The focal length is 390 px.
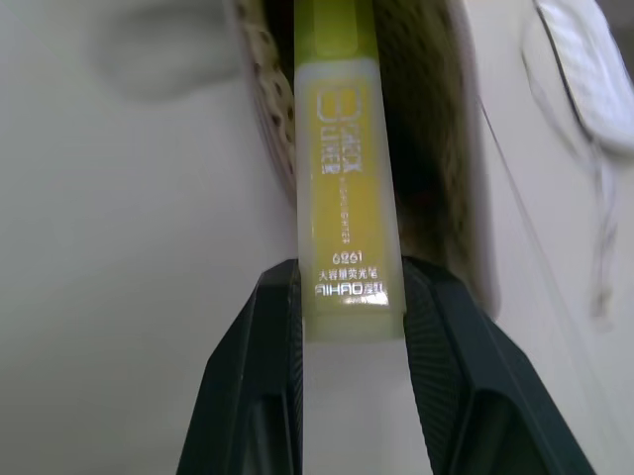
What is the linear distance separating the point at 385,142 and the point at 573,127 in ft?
1.029

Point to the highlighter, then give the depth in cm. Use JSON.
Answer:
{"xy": [342, 189], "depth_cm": 9.6}

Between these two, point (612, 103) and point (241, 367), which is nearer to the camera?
point (241, 367)

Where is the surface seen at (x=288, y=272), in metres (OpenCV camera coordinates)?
(-0.005, 0.008, 0.085)

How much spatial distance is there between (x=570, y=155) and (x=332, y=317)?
12.57 inches

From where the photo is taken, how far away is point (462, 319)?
0.218ft

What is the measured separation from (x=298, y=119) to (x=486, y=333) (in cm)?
7.0

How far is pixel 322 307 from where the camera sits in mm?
88

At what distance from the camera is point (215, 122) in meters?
0.163

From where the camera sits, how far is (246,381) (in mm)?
60

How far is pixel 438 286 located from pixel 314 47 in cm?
7.5

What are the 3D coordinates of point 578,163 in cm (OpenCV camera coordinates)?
(21.9, -6.1, 32.0)

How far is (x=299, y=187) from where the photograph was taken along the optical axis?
99 millimetres

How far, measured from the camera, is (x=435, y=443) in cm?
6.9

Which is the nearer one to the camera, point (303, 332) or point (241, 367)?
point (241, 367)

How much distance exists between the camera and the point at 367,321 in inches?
3.43

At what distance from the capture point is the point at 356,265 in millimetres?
90

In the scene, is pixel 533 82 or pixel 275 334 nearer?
pixel 275 334
